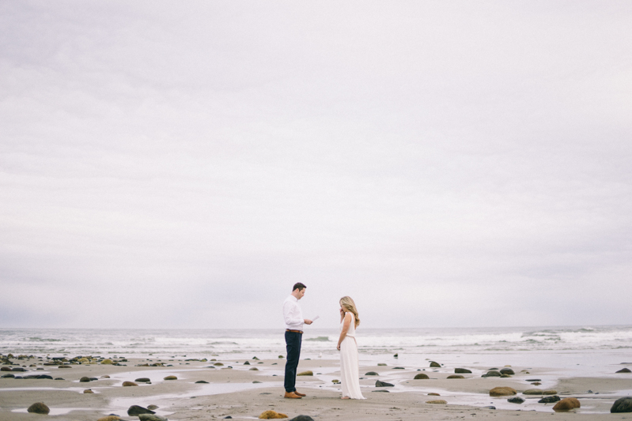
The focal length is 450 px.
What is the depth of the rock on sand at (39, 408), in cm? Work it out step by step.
Edge pixels: (27, 408), (49, 411)
Real size ≈ 35.0 cm
Size in the image = sqrt((49 - 27)^2 + (411 - 408)^2) = 22 px
Distance = focal length * real size / size in the image = 450 * 35.0 / 22 = 715.9 cm
